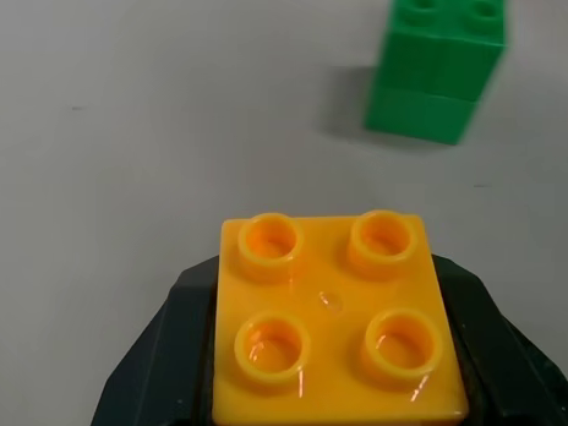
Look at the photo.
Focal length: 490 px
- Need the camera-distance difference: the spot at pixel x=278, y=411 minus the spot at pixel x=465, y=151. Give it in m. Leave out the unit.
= -0.089
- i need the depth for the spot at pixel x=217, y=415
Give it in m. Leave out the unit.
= 0.060
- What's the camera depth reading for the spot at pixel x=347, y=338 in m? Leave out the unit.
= 0.067
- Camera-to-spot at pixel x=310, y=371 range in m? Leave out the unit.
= 0.064
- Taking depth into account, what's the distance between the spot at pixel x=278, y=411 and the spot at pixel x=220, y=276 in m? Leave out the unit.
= 0.024
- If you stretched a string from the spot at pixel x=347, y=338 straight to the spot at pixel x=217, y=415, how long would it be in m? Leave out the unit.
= 0.021
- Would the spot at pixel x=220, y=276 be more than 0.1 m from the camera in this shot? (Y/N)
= N
